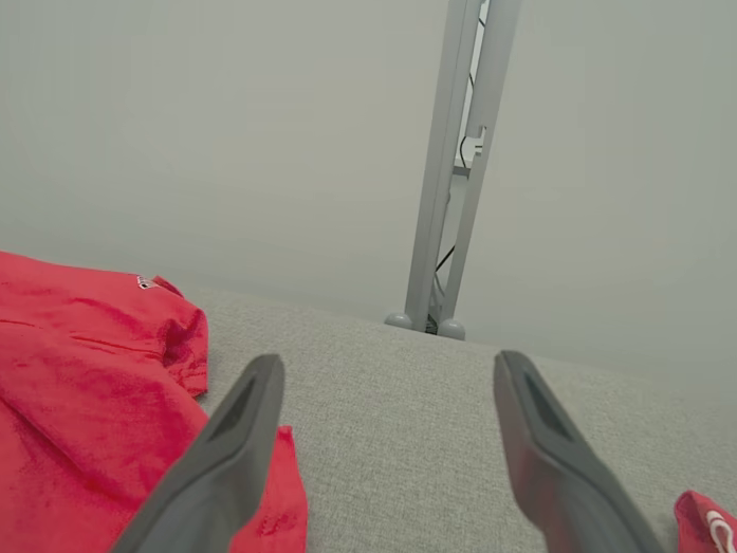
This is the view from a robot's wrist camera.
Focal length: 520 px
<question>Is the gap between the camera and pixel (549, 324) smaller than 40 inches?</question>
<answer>Yep</answer>
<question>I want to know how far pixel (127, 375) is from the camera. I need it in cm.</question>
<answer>24.9 centimetres</answer>
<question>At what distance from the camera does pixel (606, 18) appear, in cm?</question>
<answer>55.7 centimetres</answer>
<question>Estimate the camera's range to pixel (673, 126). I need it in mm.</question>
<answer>580 millimetres</answer>
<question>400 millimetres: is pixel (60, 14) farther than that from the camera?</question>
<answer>Yep</answer>
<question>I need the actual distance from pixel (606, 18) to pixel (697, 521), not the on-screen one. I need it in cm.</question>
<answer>51.5 centimetres</answer>
